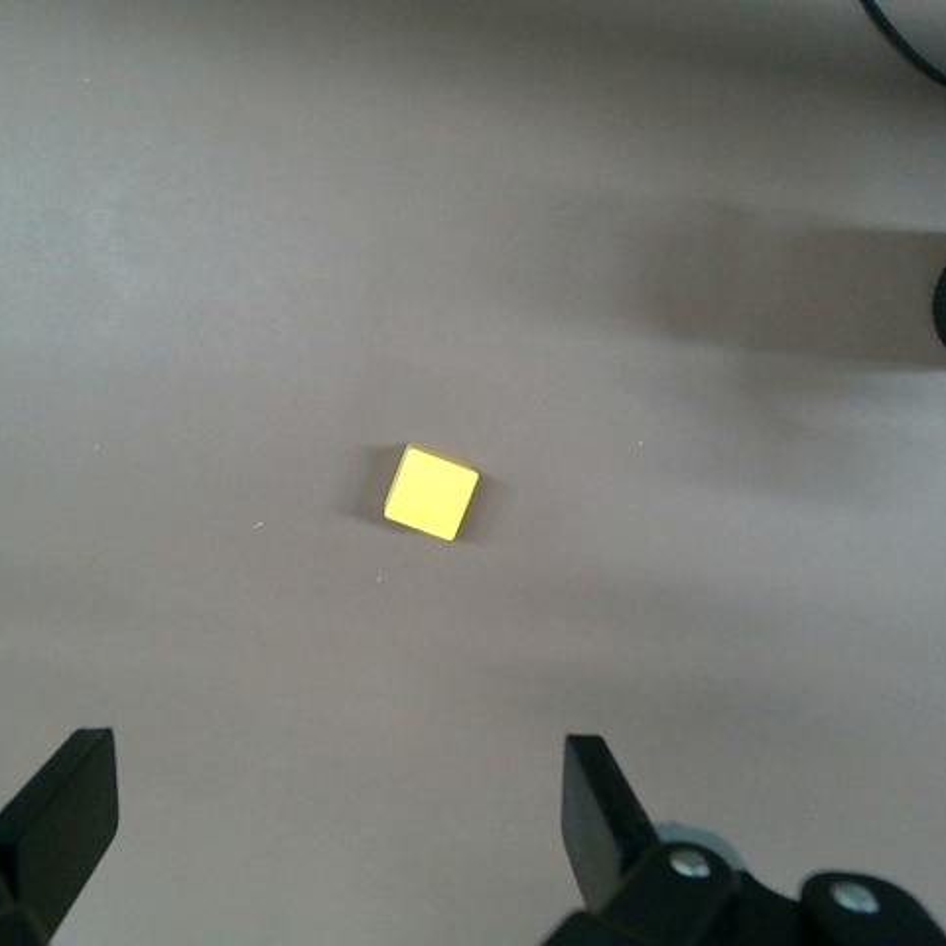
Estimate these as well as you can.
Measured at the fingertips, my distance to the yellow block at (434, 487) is 35.3 cm.
